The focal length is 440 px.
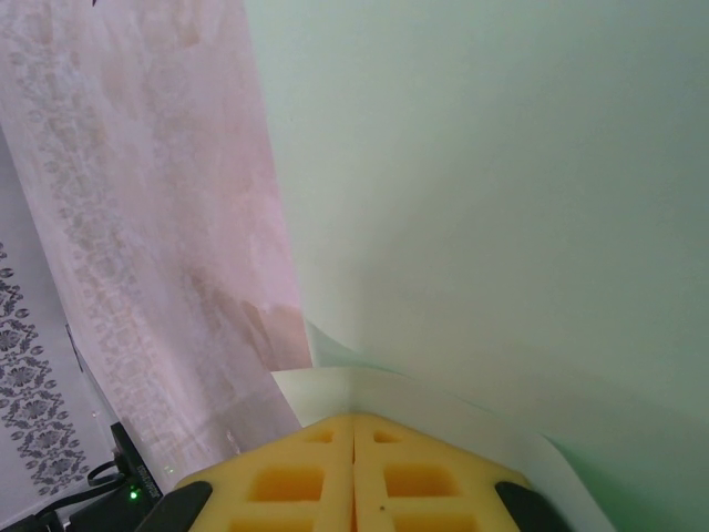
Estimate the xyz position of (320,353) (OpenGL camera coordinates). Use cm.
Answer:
(-0.8, -1.8, -9.8)

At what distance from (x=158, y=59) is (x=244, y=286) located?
0.06 metres

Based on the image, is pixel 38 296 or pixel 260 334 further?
pixel 38 296

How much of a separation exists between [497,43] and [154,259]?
0.16m

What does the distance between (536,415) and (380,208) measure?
38 millimetres

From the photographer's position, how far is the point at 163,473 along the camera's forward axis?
332mm

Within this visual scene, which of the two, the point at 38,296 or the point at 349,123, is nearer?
the point at 349,123

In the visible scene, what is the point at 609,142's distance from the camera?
0.04 m

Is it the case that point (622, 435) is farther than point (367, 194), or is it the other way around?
point (367, 194)

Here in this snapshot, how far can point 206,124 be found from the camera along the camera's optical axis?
0.346 feet

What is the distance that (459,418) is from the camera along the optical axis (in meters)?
0.07

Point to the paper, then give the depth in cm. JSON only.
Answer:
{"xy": [499, 200], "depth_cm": 5.4}

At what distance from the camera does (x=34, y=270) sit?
51.1cm

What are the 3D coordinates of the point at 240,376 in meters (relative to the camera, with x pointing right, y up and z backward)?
(-0.037, -0.034, -0.139)

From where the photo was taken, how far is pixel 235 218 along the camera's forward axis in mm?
109

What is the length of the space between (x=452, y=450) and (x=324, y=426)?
2.4cm

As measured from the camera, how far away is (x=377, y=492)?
0.200ft

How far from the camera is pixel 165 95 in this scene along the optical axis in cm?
11.8
